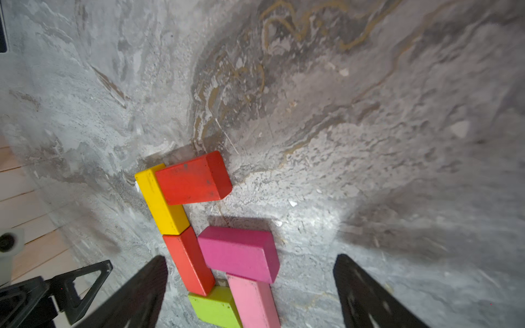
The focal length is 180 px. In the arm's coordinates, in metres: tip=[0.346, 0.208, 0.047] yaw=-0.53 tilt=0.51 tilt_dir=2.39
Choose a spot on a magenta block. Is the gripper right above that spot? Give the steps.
Magenta block: pixel (239, 253)
Going straight down, the gripper lands at: (278, 224)
Offset right in the picture ≈ -0.022 m
Offset up in the picture ≈ -0.021 m
Picture right, in the arm's axes = (cos(yaw), sin(yaw)) = (cos(-0.53), sin(-0.53)) = (0.863, -0.506)
Picture up, in the arm's axes = (-sin(yaw), cos(yaw)) = (0.506, 0.863)
Move = offset right × picture right + offset up × picture up = -0.022 × (0.863, -0.506) + (-0.021) × (0.506, 0.863) = (-0.030, -0.007) m
Target = tip + move = (0.346, 0.208) + (-0.030, -0.007) = (0.316, 0.201) m
Length of the move = √((-0.030)² + (-0.007)²) = 0.031 m
Lined up (within 0.02 m)? 0.031 ≥ 0.02, so no
